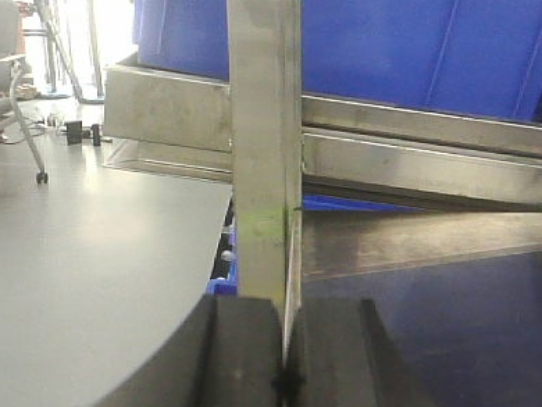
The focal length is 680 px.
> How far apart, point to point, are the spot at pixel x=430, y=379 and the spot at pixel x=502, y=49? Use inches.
About 17.4 in.
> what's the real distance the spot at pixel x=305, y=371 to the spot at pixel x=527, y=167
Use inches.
About 23.4 in.
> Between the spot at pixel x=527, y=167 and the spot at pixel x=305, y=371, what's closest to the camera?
The spot at pixel x=305, y=371.
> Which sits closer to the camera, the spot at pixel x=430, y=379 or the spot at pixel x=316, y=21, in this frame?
The spot at pixel x=430, y=379.
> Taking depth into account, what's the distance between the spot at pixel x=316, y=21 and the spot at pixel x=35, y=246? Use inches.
About 66.8 in.
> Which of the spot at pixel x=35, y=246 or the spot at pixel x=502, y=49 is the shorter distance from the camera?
The spot at pixel x=502, y=49.
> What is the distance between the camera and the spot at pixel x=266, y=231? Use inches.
About 25.0 in.
